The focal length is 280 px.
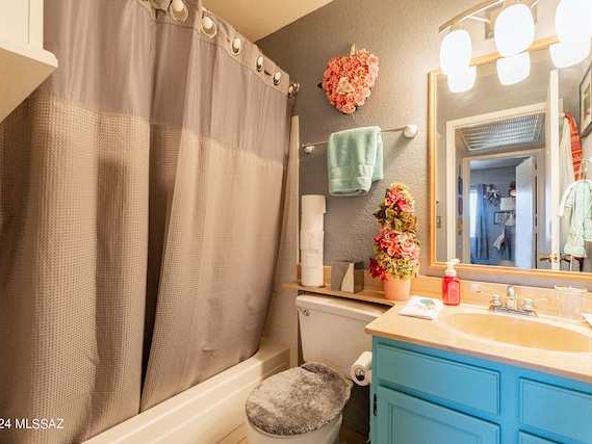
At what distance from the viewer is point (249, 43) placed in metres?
1.41

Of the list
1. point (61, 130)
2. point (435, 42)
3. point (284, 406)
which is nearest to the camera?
point (61, 130)

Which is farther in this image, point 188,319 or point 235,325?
point 235,325

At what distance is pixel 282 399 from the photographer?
1.08m

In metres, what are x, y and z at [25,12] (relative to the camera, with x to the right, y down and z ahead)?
(-0.39, -0.30, 0.42)

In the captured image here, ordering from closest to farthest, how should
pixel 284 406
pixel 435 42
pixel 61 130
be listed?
pixel 61 130 < pixel 284 406 < pixel 435 42

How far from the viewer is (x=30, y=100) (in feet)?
2.70

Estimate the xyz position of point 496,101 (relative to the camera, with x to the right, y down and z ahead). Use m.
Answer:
(0.83, -0.50, 1.12)

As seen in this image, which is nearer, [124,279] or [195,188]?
[124,279]

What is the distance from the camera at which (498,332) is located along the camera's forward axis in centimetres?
99

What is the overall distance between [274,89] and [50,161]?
1133 mm

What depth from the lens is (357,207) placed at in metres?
1.47

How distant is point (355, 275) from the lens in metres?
1.33

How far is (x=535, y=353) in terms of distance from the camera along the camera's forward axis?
70 cm

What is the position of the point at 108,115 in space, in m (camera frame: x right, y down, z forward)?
(-0.63, -0.36, 0.96)

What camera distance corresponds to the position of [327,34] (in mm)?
1594

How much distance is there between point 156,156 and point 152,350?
774 millimetres

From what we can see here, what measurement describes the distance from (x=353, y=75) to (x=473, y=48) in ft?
1.75

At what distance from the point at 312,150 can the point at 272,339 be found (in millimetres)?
1199

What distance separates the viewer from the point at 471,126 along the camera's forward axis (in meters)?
1.18

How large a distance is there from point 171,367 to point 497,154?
5.26 feet

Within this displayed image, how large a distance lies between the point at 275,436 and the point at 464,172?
1254 millimetres

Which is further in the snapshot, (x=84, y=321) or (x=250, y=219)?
(x=250, y=219)
